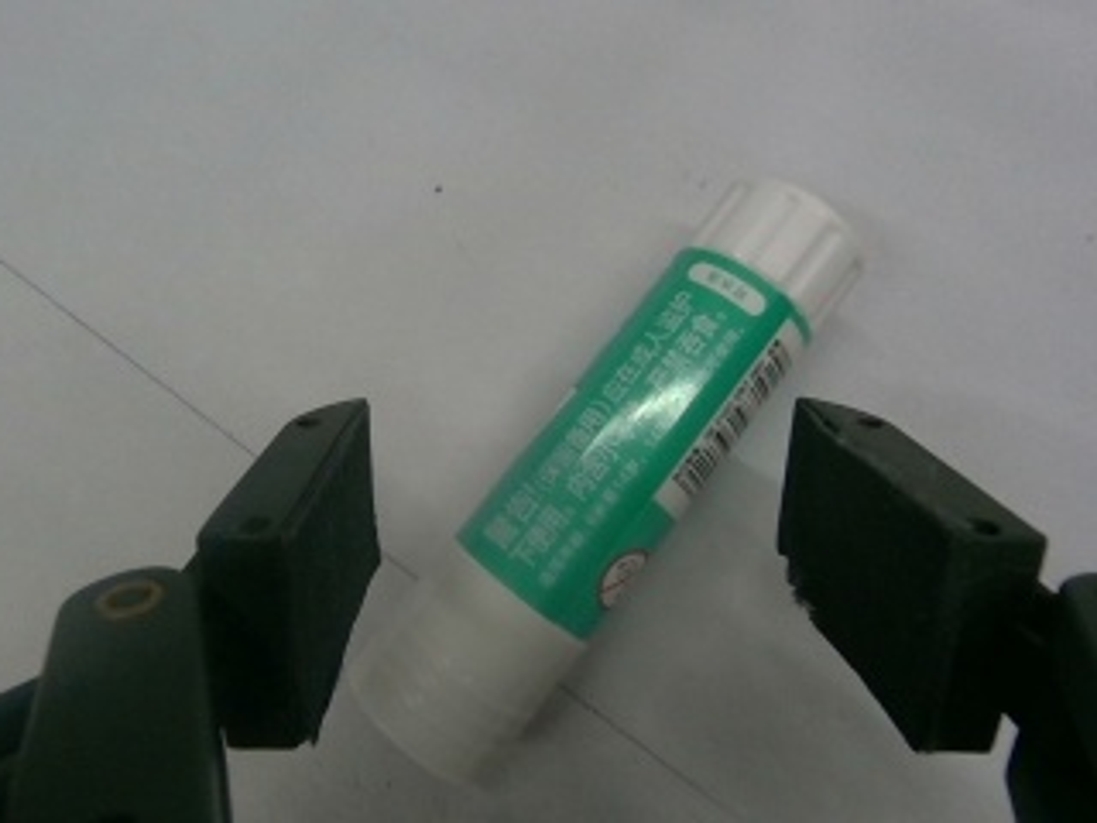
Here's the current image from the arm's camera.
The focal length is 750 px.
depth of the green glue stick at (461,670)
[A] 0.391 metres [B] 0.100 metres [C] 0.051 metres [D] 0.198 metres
B
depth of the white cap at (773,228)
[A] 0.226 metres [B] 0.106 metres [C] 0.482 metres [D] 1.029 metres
B
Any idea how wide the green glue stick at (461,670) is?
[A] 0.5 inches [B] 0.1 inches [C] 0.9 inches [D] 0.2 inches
C
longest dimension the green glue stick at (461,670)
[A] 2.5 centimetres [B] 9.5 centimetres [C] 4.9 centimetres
B
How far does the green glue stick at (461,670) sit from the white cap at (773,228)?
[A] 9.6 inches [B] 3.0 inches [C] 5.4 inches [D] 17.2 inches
B
